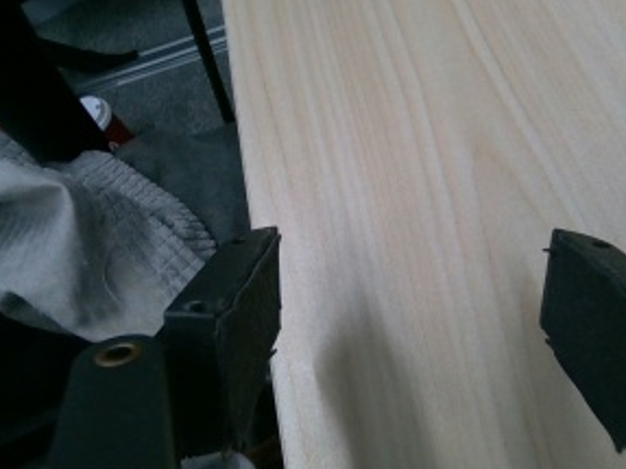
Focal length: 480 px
Along the viewing direction, how far away is the grey sleeve at pixel [33, 236]? Measure in centimetres. Number only. 19.5
From the camera, how far is the point at [417, 203]? Measure in centimetres. Number only. 12.9
Could you check which is nearer to the camera, the point at [614, 16] or the point at [347, 27]? point at [614, 16]
Can you measure the grey sleeve at pixel [33, 236] to the point at [347, 27]? Measure in centimetres. Number only. 14.3
What's the distance to the point at [92, 256] from the camera position? Measure in centimetres. Number only. 20.0
Could you check if the point at [182, 280] is closer to the camera than 50 cm? Yes
I need to know: is the point at [387, 461] nearer the camera than the point at [238, 5] is? Yes
What distance is there between the point at [387, 461] and the point at [417, 203]? Measure in centimetres. Number only. 6.5
